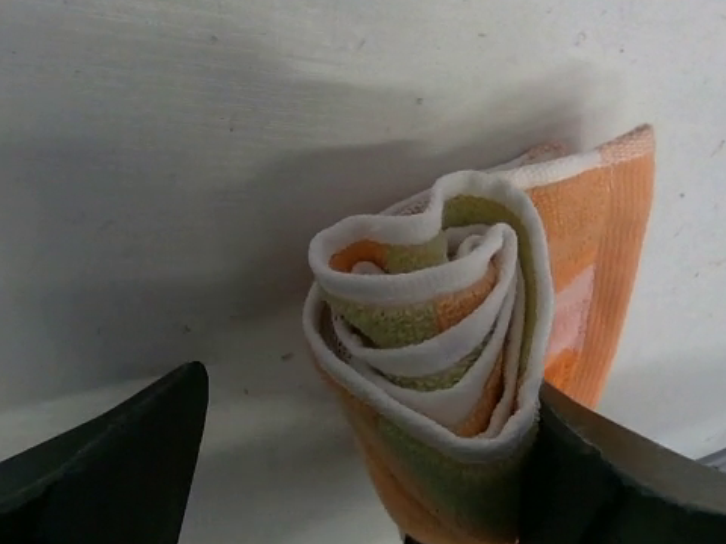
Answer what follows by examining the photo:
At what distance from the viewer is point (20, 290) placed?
12.1 centimetres

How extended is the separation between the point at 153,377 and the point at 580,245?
117 millimetres

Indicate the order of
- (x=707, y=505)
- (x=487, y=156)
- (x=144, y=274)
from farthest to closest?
(x=487, y=156), (x=144, y=274), (x=707, y=505)

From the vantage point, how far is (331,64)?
0.12 m

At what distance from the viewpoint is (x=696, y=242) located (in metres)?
0.24

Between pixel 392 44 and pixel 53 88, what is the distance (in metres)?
0.07

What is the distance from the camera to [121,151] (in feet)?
0.37

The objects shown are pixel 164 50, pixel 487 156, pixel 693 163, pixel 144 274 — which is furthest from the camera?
pixel 693 163

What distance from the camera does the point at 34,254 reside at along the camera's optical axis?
0.387ft

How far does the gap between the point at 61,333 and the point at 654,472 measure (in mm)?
120

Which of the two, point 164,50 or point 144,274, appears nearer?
point 164,50

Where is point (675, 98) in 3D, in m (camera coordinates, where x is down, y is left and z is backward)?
(-0.054, -0.098, -0.179)

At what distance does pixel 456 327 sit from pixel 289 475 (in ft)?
0.41

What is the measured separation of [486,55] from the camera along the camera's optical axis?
0.14 m

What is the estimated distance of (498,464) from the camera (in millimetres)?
114

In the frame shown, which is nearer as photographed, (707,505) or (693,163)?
(707,505)

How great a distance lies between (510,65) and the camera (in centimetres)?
14.3

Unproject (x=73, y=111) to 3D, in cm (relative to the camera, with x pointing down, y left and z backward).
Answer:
(-2.8, 5.1, -10.5)

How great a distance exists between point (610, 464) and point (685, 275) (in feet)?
0.69

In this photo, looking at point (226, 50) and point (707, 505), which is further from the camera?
point (226, 50)

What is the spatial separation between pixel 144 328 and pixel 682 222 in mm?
203

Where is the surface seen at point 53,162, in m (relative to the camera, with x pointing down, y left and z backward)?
(-0.020, 0.056, -0.109)

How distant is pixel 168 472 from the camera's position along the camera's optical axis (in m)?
0.12
